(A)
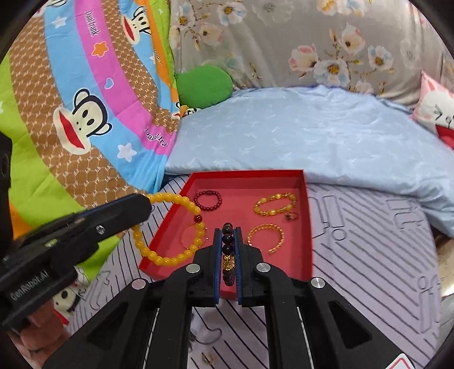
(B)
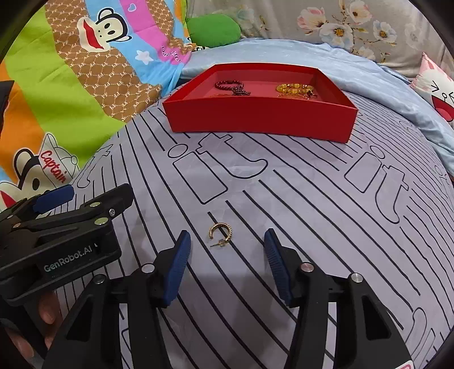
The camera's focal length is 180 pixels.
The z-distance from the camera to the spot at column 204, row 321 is 9.3 cm.
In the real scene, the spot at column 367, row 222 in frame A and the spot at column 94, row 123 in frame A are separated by 71.5 cm, point to point.
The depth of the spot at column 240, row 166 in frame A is 38.7 cm.
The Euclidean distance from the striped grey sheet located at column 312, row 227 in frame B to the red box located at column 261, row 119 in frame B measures 13.1 cm.
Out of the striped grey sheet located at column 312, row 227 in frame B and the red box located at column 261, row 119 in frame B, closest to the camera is the striped grey sheet.
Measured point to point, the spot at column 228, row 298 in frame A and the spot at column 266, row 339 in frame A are 7.9 cm apart.
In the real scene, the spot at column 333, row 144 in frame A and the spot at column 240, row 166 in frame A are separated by 25.3 cm, point to point.
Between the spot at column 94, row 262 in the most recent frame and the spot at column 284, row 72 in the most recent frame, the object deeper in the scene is the spot at column 284, row 72 in the most recent frame.
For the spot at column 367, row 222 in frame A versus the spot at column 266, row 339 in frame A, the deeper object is the spot at column 367, row 222 in frame A.
